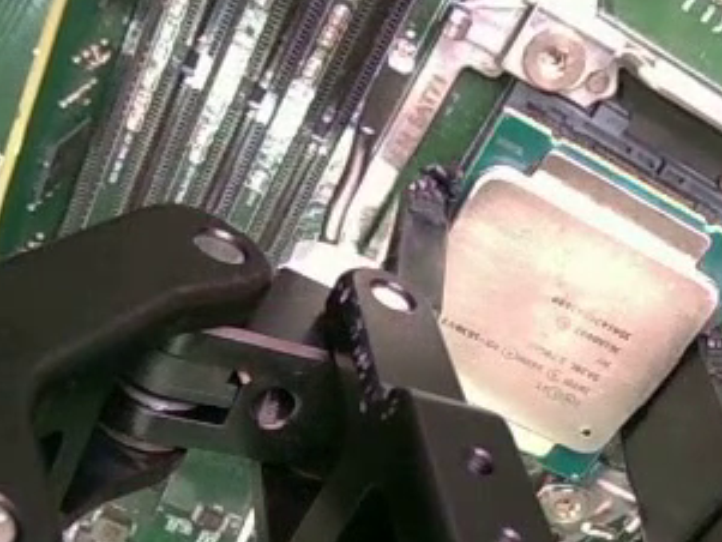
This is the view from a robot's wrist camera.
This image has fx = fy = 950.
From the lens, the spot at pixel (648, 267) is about 13.7 cm away.
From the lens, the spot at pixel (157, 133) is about 15.1 cm away.
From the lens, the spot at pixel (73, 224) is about 15.8 cm away.
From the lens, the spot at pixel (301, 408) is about 10.7 cm away.
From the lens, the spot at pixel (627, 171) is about 14.1 cm away.
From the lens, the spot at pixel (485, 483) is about 8.2 cm away.
